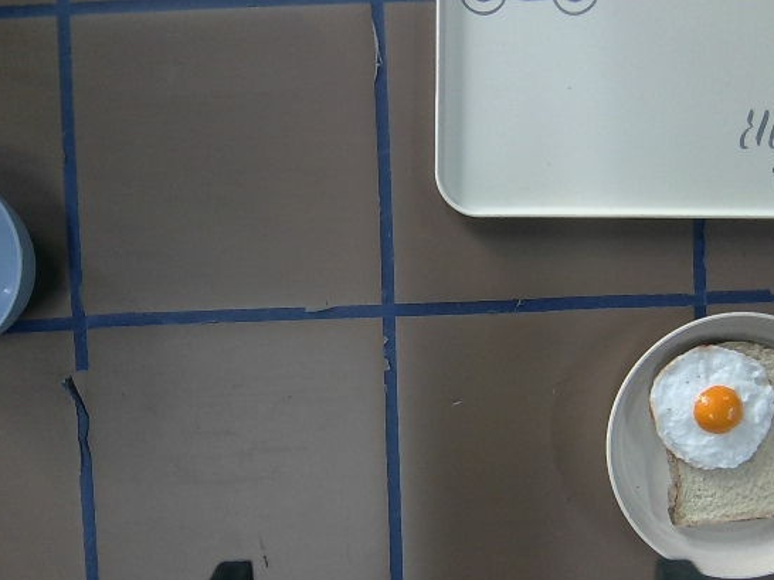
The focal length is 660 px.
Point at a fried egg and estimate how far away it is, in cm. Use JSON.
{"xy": [710, 396], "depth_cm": 47.9}
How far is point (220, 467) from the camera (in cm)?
51.6
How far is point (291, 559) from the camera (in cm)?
51.8
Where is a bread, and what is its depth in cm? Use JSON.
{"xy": [773, 484], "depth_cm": 49.5}
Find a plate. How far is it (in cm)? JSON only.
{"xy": [757, 548], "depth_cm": 50.3}
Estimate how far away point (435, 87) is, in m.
0.499
